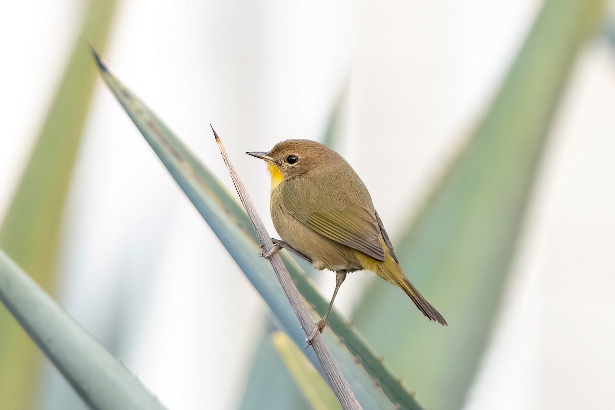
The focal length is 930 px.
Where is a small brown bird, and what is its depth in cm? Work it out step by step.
Location: (331, 217)
Endpoints: (273, 147), (443, 324)
Span in the image = √((443 - 273)² + (324 - 147)²) = 245 px
True span ≈ 11.6 cm
Distance = focal length × true span / span in the image = 930 × 11.6 / 245 = 44.0 cm
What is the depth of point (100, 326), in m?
0.513
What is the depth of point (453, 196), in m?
0.462
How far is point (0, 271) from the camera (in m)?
0.313
